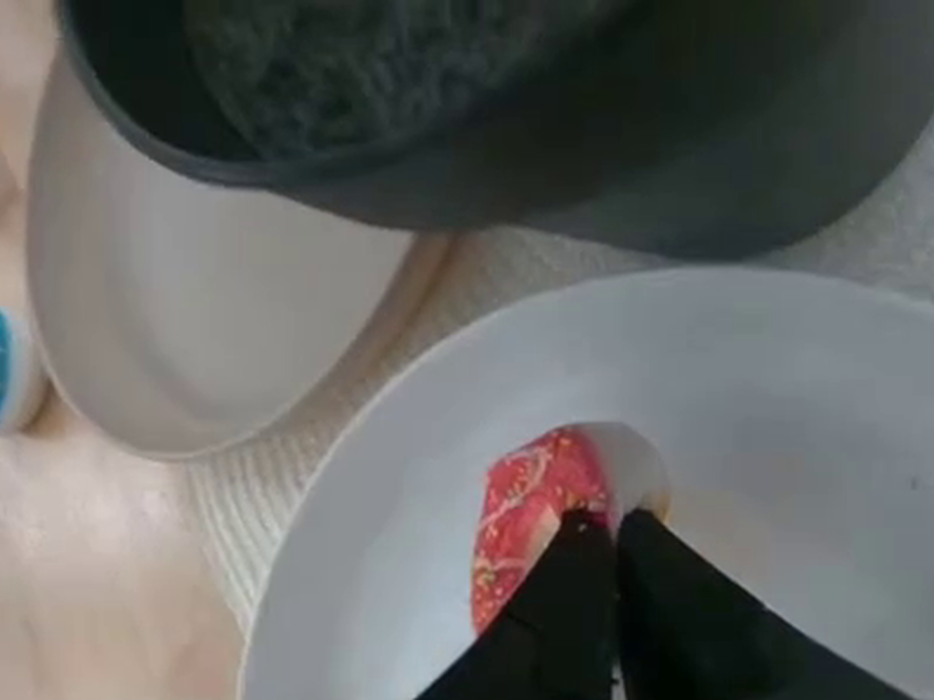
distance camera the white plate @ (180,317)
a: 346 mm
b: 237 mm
b: 237 mm
